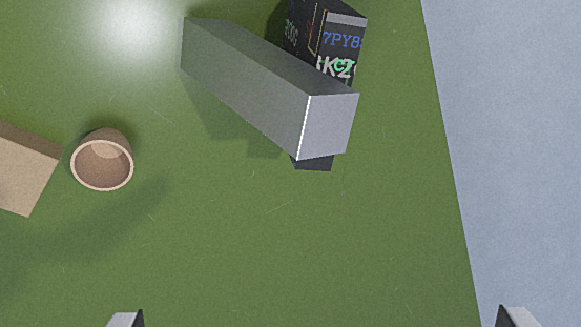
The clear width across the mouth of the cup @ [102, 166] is 4.7 cm.
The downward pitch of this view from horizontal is 59°.
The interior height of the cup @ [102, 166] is 4.4 cm.
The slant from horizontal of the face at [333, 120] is 24°.
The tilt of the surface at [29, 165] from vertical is 90°.
